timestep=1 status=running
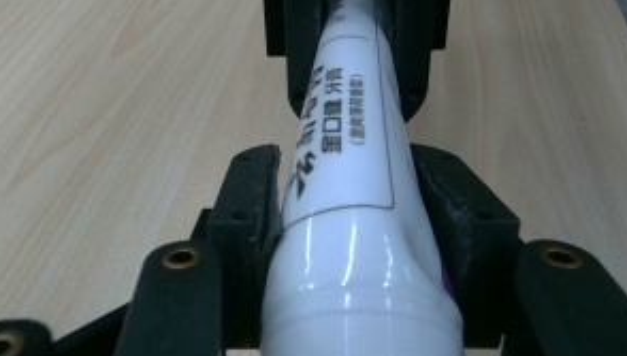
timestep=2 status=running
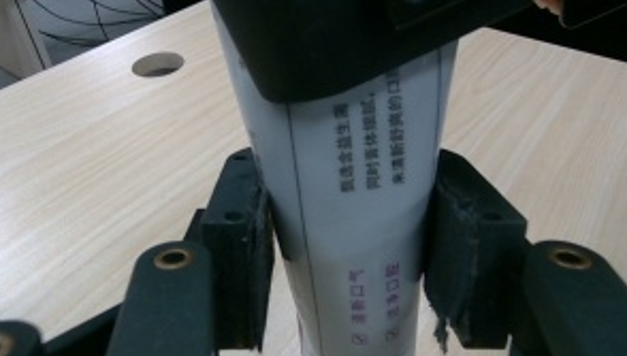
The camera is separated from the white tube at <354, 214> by eighty-two millimetres.
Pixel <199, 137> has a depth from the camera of three hundred forty-eight millimetres.
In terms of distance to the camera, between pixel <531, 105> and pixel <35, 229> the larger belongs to pixel <531, 105>.
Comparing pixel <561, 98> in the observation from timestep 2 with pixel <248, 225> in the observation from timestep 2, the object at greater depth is pixel <561, 98> in the observation from timestep 2.
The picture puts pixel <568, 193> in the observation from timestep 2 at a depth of two hundred ninety-nine millimetres.
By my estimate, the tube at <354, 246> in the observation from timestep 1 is sixty-four millimetres from the camera.
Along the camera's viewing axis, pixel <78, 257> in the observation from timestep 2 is two hundred sixty-eight millimetres out.
